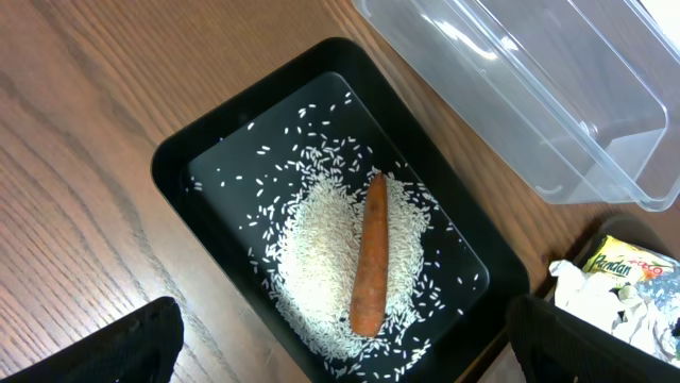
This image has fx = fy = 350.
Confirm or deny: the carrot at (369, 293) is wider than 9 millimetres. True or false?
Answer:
True
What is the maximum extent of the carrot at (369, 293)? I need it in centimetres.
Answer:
12.7 centimetres
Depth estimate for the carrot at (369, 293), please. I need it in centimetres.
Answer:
26.3 centimetres
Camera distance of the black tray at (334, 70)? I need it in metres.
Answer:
0.304 metres
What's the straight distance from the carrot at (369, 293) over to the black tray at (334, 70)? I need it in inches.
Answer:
7.5 inches
